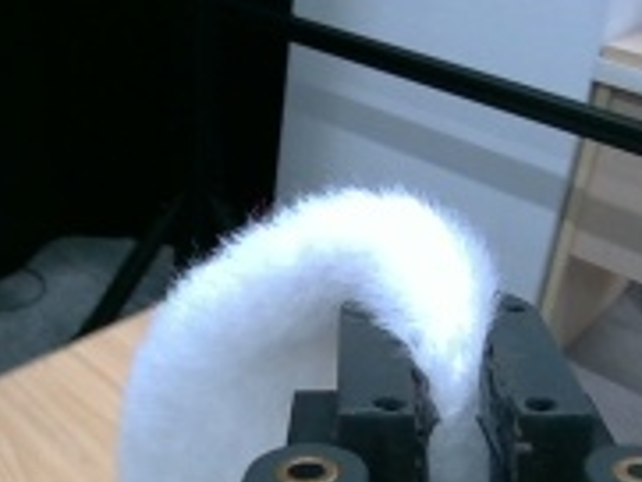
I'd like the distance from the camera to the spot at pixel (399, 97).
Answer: Roughly 5.4 feet from the viewpoint.
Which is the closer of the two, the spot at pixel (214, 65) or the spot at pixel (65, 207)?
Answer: I'd say the spot at pixel (214, 65).
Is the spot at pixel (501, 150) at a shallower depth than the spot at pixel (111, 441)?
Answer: No
